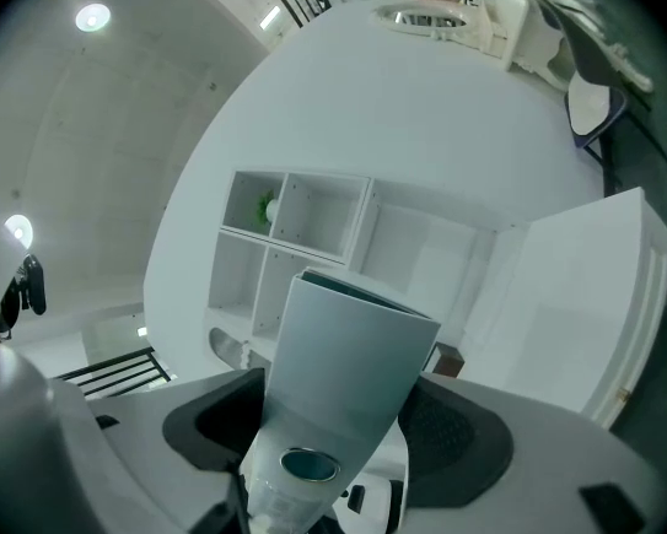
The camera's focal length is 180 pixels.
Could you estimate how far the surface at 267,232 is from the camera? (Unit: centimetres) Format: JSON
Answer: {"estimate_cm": 89.6}
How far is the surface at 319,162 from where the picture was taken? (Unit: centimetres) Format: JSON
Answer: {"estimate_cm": 85.8}
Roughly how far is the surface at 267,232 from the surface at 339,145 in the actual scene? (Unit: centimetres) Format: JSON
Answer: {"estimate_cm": 55.7}
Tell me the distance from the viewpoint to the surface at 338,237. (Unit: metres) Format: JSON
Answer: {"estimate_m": 0.829}
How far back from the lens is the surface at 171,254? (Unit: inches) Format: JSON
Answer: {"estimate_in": 54.2}
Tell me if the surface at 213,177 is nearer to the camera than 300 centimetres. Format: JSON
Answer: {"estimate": true}
